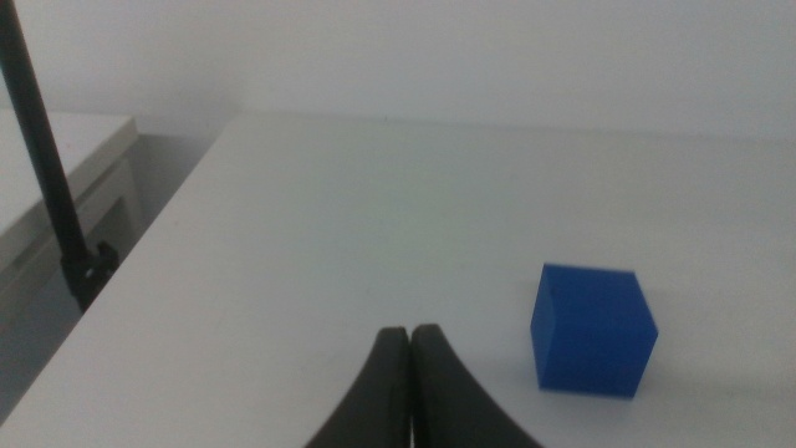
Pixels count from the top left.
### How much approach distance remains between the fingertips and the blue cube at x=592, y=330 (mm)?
Looks like 143 mm.

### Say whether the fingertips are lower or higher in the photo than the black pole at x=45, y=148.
In the photo, the fingertips appear lower than the black pole at x=45, y=148.

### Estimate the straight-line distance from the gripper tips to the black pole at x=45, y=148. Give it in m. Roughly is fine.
The fingertips are 0.38 m from the black pole at x=45, y=148.

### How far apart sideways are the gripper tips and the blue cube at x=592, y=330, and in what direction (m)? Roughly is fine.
Looks like 0.09 m right.

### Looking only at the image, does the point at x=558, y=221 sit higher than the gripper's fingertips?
Yes.

